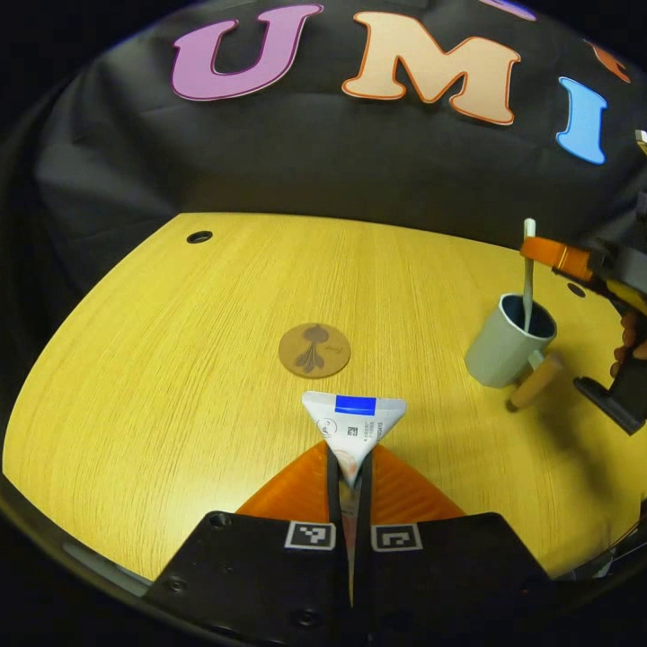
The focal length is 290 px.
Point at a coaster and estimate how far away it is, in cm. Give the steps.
Pixel: (313, 344)
Edge pixels: (279, 350), (350, 350)
Span in pixels = 350 - 279 = 71 px
Actual span ≈ 8.5 cm
Distance = focal length * actual span / span in pixels = 290 * 8.5 / 71 = 34.7 cm
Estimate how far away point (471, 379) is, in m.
0.334
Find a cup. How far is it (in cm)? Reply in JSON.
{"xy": [509, 347], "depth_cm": 28.1}
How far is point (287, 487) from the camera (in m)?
0.095
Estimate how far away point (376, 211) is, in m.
0.586
